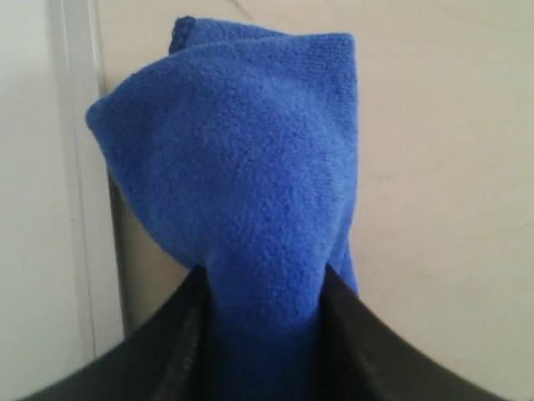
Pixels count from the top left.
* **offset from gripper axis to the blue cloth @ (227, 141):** 0.3 inches left and 1.9 inches up
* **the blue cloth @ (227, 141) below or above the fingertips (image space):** above
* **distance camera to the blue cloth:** 3.7 inches
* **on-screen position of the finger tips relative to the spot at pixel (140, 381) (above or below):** above
